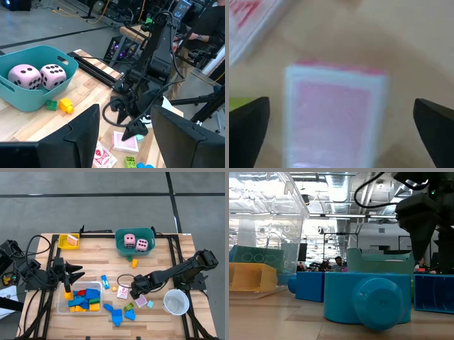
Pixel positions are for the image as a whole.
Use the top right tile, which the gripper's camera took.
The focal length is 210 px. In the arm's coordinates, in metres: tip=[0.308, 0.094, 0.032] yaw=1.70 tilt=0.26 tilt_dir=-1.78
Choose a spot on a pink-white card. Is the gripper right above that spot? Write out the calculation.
Pink-white card: at (333, 121)
Spot straight below the gripper: (350, 88)
Gap right in the picture ≈ -0.010 m
Gap up in the picture ≈ -0.026 m
Picture right, in the arm's axes = (cos(yaw), sin(yaw)) = (cos(1.70), sin(1.70)) = (-0.129, 0.992)
Picture up, in the arm's axes = (-sin(yaw), cos(yaw)) = (-0.992, -0.129)
Move = gap right × picture right + gap up × picture up = -0.010 × (-0.129, 0.992) + (-0.026) × (-0.992, -0.129) = (0.027, -0.007) m
Goal = tip + move = (0.308, 0.094) + (0.027, -0.007) = (0.335, 0.087) m
Length of the move = √(0.027² + (-0.007)²) = 0.028 m
Lined up (within 0.02 m)? 0.028 ≥ 0.02, so no
